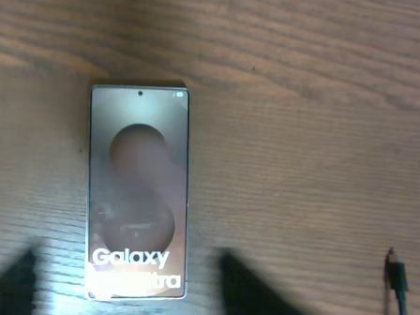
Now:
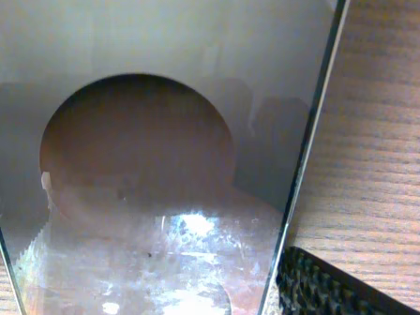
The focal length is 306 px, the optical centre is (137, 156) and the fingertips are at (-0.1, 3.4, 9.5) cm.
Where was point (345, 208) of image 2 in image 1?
[201, 169]
